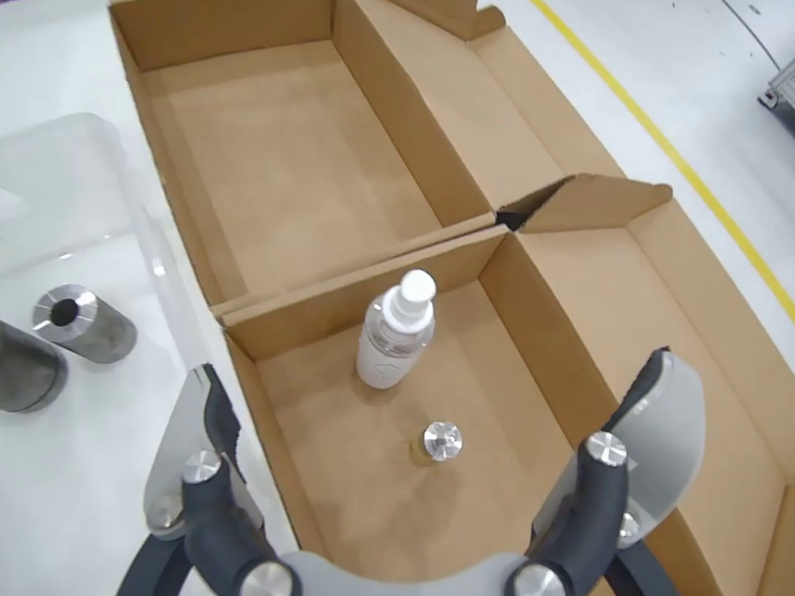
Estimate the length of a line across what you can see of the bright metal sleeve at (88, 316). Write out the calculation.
Real size ≈ 3.8 cm
Edges: (72, 351), (98, 296)
Apparent size = √((98 − 72)² + (351 − 296)²) = 61 px
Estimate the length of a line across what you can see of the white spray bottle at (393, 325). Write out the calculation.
Real size ≈ 3.8 cm
Edges: (367, 308), (425, 347)
Apparent size = √((425 − 367)² + (347 − 308)²) = 70 px
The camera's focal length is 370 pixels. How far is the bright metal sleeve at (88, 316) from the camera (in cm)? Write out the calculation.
Distance = focal length × real size / apparent size = 370 × 3.8 / 61 = 23.0 cm
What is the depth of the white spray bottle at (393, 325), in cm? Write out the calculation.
Distance = focal length × real size / apparent size = 370 × 3.8 / 70 = 20.1 cm
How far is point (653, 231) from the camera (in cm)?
39.3
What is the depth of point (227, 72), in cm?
35.8
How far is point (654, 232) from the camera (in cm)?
39.3
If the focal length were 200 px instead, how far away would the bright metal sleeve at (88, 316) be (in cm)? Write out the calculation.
Distance = focal length × real size / apparent size = 200 × 3.8 / 61 = 12.5 cm
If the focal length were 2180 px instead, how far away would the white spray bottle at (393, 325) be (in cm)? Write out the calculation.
Distance = focal length × real size / apparent size = 2180 × 3.8 / 70 = 118.3 cm
